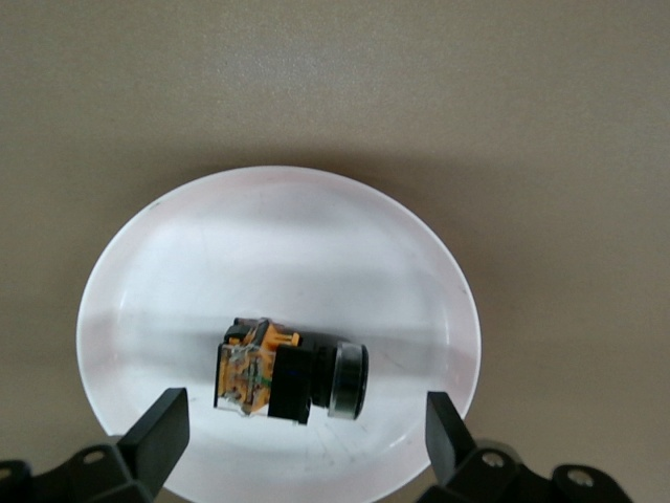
Please report the distance between the lens and the pale pink plate @ (278, 240). about 7.4 inches
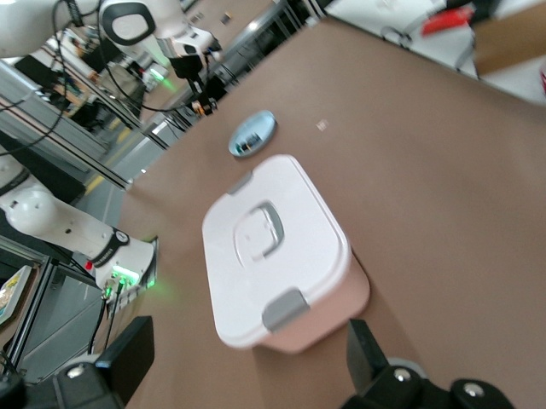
Please report the distance between the lens and the box @ (273, 256). about 19.7 inches
